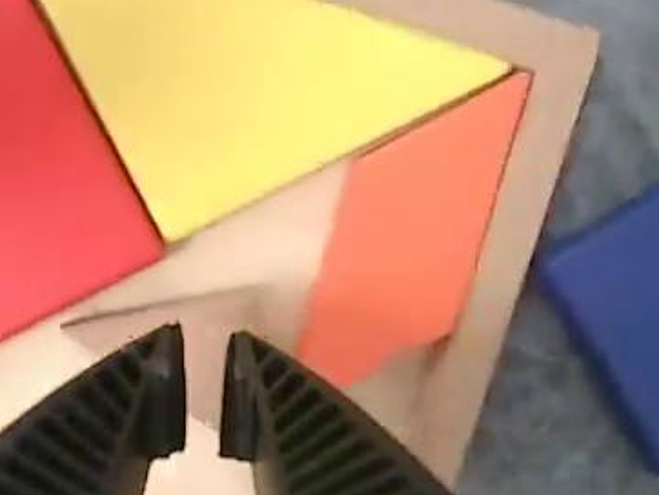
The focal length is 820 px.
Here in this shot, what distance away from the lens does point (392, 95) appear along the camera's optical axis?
149 millimetres

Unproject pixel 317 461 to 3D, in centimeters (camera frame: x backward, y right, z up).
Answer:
(-9.7, -0.1, -2.5)

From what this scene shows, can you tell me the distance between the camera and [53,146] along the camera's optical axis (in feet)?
0.47

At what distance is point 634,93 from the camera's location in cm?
16.5

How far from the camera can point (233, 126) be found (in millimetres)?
146

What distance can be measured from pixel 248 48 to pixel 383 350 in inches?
2.35

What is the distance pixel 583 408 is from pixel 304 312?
59 millimetres

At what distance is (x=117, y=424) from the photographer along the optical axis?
0.334 feet

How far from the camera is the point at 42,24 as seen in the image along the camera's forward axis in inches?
5.52

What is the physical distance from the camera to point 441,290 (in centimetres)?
15.3

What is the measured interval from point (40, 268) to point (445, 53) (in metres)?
0.08

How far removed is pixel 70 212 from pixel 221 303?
3.2 centimetres

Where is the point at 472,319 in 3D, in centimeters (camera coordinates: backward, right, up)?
(-15.5, 2.5, -1.3)

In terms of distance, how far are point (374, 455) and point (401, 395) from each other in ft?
0.21

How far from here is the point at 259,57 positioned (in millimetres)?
146

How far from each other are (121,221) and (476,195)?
6.4cm

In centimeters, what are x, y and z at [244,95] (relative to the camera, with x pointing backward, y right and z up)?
(-14.6, -1.5, 2.7)

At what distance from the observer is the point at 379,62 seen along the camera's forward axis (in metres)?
0.15
